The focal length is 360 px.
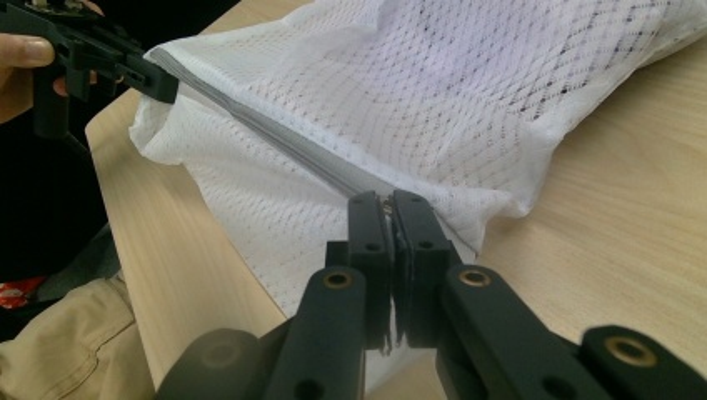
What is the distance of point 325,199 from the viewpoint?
0.17 metres

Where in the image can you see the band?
(275,139)

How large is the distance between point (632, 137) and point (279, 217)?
6.77 inches

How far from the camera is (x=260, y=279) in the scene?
0.654 ft

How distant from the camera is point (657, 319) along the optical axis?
0.12 metres

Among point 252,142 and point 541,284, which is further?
point 252,142

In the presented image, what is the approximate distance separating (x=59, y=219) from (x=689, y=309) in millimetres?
1338

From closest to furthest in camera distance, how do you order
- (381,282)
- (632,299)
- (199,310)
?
1. (381,282)
2. (632,299)
3. (199,310)

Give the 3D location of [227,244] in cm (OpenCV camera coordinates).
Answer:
(-8.0, 2.8, 23.1)

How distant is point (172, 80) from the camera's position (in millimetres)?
250

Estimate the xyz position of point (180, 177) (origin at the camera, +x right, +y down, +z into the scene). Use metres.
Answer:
(-0.145, -0.019, 0.305)

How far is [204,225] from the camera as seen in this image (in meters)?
0.25

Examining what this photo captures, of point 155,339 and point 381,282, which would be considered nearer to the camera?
point 381,282

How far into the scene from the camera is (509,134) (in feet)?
0.52

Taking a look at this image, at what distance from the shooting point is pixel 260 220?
19.5 centimetres

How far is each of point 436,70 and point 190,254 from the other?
0.19 metres

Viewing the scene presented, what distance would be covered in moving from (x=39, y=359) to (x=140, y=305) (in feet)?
0.41

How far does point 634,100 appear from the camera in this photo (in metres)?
0.18
